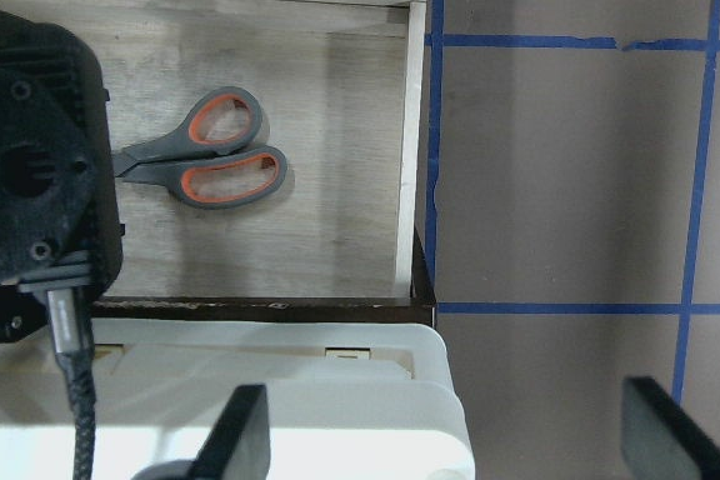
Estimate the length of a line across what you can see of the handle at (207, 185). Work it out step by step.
True span ≈ 3.2 cm
Edges: (203, 160), (211, 208)
Span in pixels = √((211 - 203)² + (208 - 160)²) = 49 px
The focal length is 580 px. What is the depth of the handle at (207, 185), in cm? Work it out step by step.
Distance from the camera = focal length × true span / span in pixels = 580 × 3.2 / 49 = 37.9 cm
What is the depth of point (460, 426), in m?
0.236
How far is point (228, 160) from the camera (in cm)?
37.8
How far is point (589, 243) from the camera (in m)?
0.527
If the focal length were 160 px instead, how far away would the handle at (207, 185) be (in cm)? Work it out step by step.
Distance from the camera = focal length × true span / span in pixels = 160 × 3.2 / 49 = 10.4 cm
